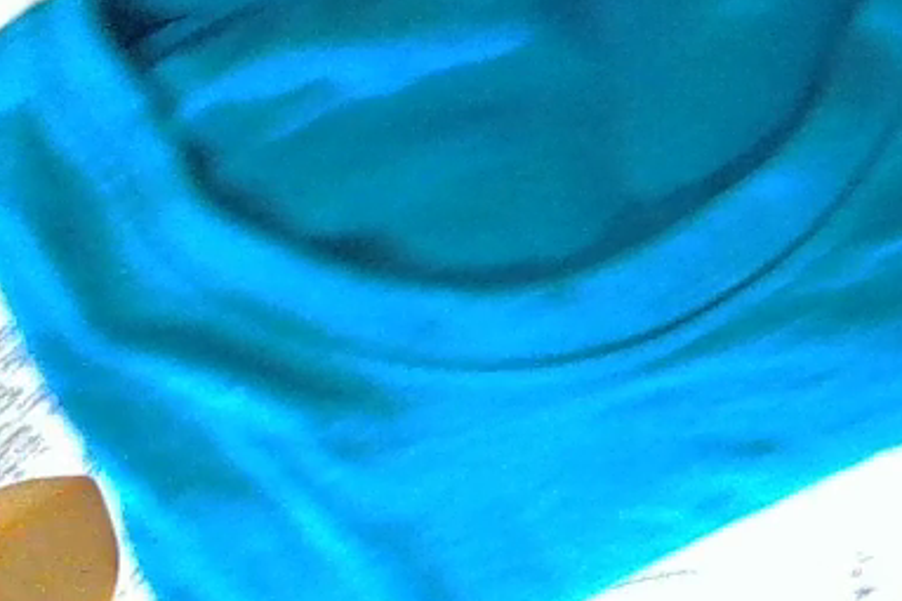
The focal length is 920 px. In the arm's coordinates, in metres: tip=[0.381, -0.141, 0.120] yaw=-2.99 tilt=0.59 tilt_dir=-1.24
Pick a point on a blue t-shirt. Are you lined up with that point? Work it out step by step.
Blue t-shirt: pixel (578, 218)
Where the gripper would land: (613, 429)
Error right in the image ≈ -0.005 m
Error up in the image ≈ 0.037 m
Image right, in the arm's axes = (cos(yaw), sin(yaw)) = (cos(-2.99), sin(-2.99)) = (-0.989, -0.151)
Image up, in the arm's axes = (-sin(yaw), cos(yaw)) = (0.151, -0.989)
Move = error right × image right + error up × image up = -0.005 × (-0.989, -0.151) + 0.037 × (0.151, -0.989) = (0.011, -0.036) m
Goal = tip + move = (0.381, -0.141) + (0.011, -0.036) = (0.392, -0.177) m
Distance to move = √(0.011² + (-0.036)²) = 0.038 m
Lined up (within 0.02 m)? 0.038 ≥ 0.02, so no
